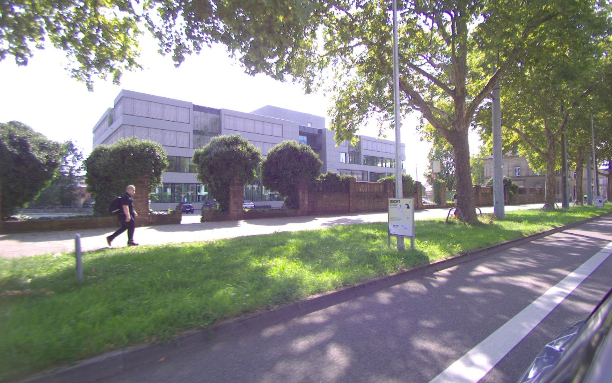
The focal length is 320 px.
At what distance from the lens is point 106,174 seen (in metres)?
13.7

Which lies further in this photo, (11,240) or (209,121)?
(209,121)

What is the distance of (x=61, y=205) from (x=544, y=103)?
207 feet

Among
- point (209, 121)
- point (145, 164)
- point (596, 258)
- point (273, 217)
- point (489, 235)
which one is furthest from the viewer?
point (209, 121)

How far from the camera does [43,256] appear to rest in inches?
264

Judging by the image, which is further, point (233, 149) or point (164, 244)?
point (233, 149)

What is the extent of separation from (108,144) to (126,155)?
4.20 feet

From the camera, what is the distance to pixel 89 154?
13.5 meters

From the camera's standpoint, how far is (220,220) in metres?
15.7

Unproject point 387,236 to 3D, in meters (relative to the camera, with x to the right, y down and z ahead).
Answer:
(2.47, 1.37, 9.13)

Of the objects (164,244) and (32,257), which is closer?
(32,257)

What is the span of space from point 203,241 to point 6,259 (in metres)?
3.90

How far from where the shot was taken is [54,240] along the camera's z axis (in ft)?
30.2

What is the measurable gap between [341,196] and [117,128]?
1554 inches

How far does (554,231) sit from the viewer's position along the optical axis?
12.0 m

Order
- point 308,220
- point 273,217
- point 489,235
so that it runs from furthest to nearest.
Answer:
point 273,217, point 308,220, point 489,235

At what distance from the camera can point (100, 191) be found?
44.2 ft

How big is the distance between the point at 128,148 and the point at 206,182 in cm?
456

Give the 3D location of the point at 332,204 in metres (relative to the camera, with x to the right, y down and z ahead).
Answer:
(2.06, 1.09, 21.49)

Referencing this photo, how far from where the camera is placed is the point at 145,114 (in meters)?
45.9

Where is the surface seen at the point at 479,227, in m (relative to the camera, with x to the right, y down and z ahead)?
(6.75, 1.44, 12.05)

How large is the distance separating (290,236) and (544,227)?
31.7 feet

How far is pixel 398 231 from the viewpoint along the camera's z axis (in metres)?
7.53
